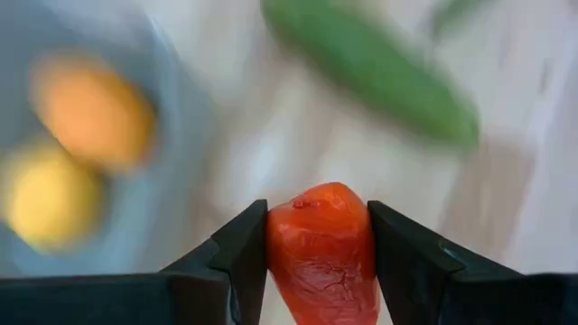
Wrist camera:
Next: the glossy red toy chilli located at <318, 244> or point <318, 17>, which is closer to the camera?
the glossy red toy chilli located at <318, 244>

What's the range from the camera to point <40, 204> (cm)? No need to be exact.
18 cm

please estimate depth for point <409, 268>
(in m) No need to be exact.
0.07 m

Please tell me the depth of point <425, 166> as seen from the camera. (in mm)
203 mm

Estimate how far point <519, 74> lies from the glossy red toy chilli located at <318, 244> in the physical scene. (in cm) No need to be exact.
21 cm

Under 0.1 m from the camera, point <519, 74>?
no

